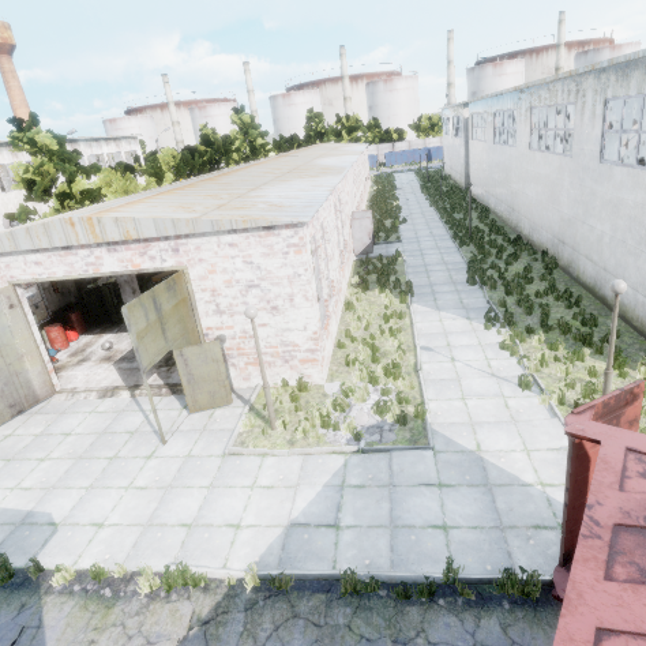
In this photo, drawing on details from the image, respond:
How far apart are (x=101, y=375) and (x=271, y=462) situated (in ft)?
27.5

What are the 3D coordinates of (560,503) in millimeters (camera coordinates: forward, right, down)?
(8467, 4514, 3371)

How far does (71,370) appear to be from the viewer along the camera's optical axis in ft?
53.5

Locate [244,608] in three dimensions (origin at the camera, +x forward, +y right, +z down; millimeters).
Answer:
(7531, -1271, 4620)

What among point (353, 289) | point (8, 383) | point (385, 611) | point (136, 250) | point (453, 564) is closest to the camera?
point (385, 611)

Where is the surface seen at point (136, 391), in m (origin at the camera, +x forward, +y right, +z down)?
(14.29, -5.95, 2.13)

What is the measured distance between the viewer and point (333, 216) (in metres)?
17.6

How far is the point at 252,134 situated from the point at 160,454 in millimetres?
55457

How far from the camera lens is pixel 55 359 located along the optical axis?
17.0 m

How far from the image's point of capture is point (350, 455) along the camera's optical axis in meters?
10.4

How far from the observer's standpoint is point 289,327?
12.7 meters

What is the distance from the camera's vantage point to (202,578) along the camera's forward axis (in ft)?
26.1

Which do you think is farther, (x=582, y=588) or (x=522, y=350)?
(x=522, y=350)

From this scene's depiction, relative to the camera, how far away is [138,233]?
11.8m

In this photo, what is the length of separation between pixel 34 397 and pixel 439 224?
83.9ft

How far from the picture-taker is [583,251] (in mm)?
16816

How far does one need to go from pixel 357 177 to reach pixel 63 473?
28146 mm

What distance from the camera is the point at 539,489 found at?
8.81 meters

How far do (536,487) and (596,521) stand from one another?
484cm

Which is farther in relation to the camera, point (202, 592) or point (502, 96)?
point (502, 96)

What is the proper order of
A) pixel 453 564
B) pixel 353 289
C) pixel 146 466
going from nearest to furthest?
pixel 453 564 < pixel 146 466 < pixel 353 289

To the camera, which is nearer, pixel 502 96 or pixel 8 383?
pixel 8 383

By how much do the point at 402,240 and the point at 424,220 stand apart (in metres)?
5.84
